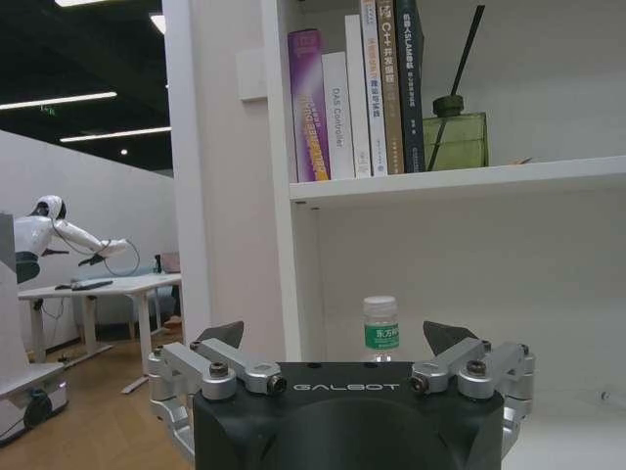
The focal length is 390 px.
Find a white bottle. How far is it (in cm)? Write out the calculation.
Pixel: (381, 307)
Endpoints: (364, 329), (398, 329)
Size in pixels = 398 - 364 = 34 px
Actual size ≈ 4.0 cm
Distance = focal length · actual size / size in pixels = 390 · 4.0 / 34 = 45.9 cm
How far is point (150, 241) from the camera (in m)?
5.092
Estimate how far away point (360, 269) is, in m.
0.667
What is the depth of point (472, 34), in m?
0.538
